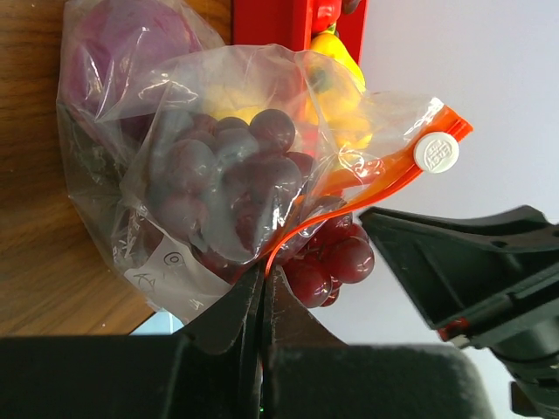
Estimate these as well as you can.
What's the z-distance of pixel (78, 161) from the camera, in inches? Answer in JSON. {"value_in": 6.7}
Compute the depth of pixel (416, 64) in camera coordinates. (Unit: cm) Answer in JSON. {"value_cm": 56.8}
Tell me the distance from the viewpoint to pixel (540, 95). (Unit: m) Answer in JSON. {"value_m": 0.528}
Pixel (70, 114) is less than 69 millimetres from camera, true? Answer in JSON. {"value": false}
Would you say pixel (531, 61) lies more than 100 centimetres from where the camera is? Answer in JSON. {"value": false}
